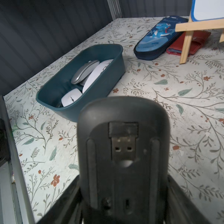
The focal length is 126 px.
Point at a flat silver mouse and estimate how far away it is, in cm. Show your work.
Location: (85, 71)
Edge pixels: (72, 83), (96, 60)
Apparent size = √((96 - 72)² + (83 - 60)²) = 33 px
True size ≈ 9.9 cm
Distance from the camera = focal length · true size / apparent size = 126 · 9.9 / 33 = 37.8 cm
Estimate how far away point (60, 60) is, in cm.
60.4
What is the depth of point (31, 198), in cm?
22.5
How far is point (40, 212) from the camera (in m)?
0.206
